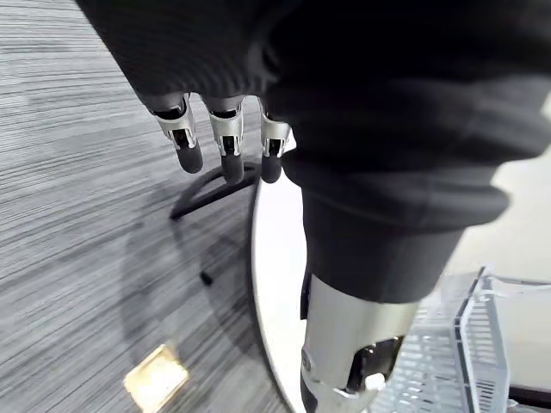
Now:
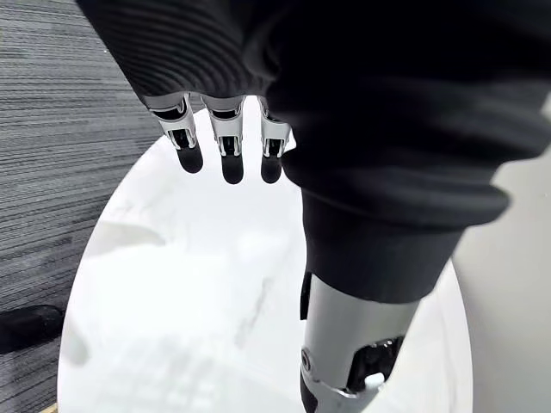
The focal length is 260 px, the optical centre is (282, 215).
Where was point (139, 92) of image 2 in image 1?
on the gripper
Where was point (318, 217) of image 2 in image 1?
on the gripper
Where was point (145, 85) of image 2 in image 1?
on the gripper
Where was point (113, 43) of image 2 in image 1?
on the gripper
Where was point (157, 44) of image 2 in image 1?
on the gripper
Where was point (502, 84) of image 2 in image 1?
on the gripper
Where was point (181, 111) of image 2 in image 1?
on the gripper
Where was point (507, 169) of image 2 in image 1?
hidden
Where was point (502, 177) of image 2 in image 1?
hidden
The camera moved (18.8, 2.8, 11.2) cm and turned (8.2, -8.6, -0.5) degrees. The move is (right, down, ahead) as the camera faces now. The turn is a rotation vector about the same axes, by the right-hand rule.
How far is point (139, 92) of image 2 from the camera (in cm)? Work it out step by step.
Match in image 1: it moves with the camera, so can't triangulate
Depth by eye ≈ 9.6 cm
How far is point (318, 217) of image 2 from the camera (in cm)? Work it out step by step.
Match in image 1: it moves with the camera, so can't triangulate
Depth by eye ≈ 6.2 cm
